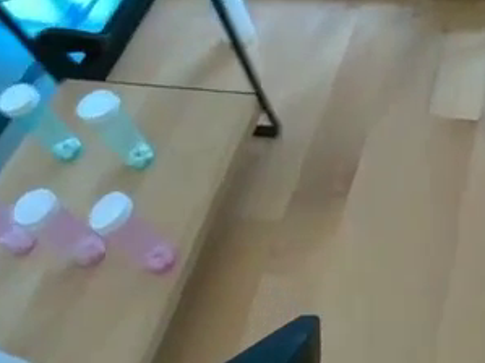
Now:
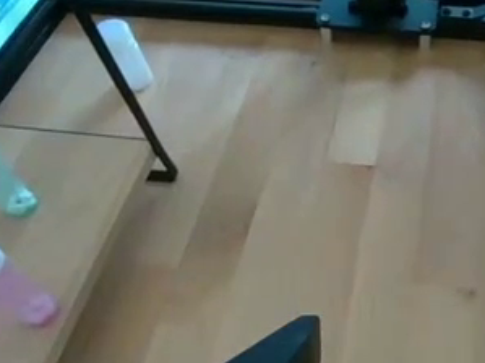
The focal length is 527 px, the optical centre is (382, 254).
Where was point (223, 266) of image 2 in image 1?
[325, 220]
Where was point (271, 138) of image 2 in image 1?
[372, 92]
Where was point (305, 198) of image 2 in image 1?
[407, 153]
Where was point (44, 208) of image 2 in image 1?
[160, 161]
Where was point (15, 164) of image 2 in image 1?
[135, 118]
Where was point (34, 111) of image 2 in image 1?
[147, 68]
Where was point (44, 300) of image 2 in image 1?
[163, 248]
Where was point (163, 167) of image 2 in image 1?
[268, 122]
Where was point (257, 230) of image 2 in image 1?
[358, 186]
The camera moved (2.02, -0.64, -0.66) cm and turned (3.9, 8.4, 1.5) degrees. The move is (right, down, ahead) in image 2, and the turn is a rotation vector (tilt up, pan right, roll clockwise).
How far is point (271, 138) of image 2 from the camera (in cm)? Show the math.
Same point in image 1: (372, 92)
Lens distortion: small
With the camera's turn undone = (372, 92) rotated by (-3.9, -8.4, -1.5) degrees = (291, 130)
Disparity in x = 291 − 271 = 20 px
Pixels from centre = 291 − 382 = -91 px
Depth = (focal length × move right − pixels from centre × move ahead) / disparity = (527 × 2.02 − (-91) × (-0.66)) / 20 = (1064.54 − 60.06) / 20 = 1004.48 / 20 = 50.2 cm
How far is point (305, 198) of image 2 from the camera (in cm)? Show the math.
Same point in image 1: (407, 153)
Lens distortion: small
With the camera's turn undone = (407, 153) rotated by (-3.9, -8.4, -1.5) degrees = (327, 190)
Disparity in x = 327 − 305 = 22 px
Pixels from centre = 327 − 382 = -55 px
Depth = (focal length × move right − pixels from centre × move ahead) / disparity = (527 × 2.02 − (-55) × (-0.66)) / 22 = (1064.54 − 36.3) / 22 = 1028.24 / 22 = 46.7 cm
